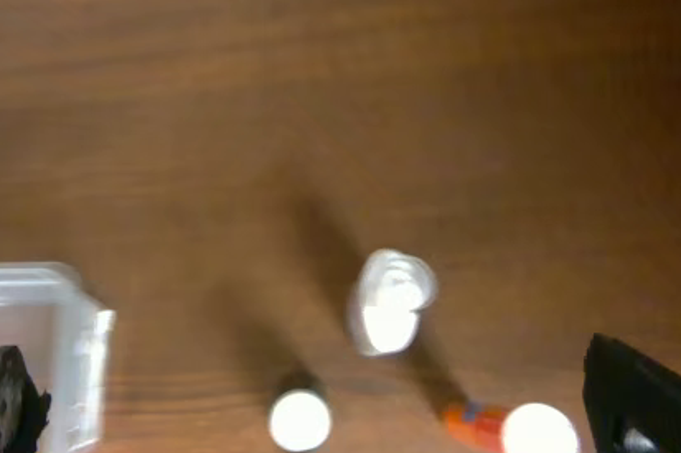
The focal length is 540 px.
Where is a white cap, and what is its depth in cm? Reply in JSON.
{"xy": [299, 417], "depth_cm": 28.7}
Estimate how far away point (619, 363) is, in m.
0.08
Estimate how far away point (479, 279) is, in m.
0.42
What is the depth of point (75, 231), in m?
0.44
